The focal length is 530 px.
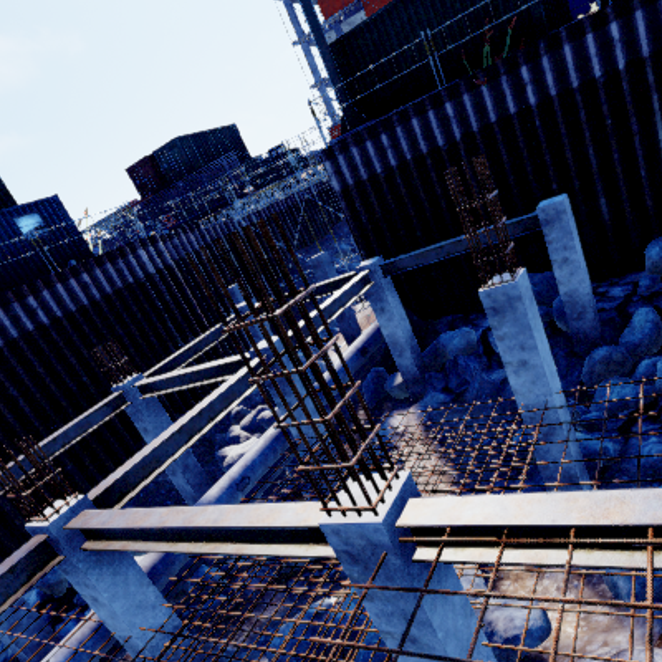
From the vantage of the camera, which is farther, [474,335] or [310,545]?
[474,335]

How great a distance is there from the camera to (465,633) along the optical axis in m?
4.41

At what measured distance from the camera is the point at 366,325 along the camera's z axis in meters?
24.4

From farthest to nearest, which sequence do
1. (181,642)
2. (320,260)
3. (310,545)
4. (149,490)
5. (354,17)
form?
(354,17) → (320,260) → (149,490) → (181,642) → (310,545)

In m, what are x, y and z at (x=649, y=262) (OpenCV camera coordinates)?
(7.83, -1.64, 12.61)

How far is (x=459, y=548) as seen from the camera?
386cm

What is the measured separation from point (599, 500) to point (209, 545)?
13.2 feet

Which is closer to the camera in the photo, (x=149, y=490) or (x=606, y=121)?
(x=606, y=121)

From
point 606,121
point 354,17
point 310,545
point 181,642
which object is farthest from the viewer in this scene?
point 354,17

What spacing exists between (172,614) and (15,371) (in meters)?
11.3

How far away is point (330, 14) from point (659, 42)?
47.0 m

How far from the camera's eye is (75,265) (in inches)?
727

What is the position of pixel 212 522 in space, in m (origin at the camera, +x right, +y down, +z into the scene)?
(-1.17, 1.93, 5.23)

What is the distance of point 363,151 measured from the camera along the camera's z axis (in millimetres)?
16032

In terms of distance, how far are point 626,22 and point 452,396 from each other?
9394mm

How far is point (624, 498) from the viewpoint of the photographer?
312cm

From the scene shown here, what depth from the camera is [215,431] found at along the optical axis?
65.4 ft

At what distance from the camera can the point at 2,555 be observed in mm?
14790

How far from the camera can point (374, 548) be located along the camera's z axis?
3.93 m

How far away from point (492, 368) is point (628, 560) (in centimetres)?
1165

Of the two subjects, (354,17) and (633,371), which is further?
(354,17)

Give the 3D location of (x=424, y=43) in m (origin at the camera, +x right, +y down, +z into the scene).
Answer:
(2.46, -7.22, 14.23)

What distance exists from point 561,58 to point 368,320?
13.6 m
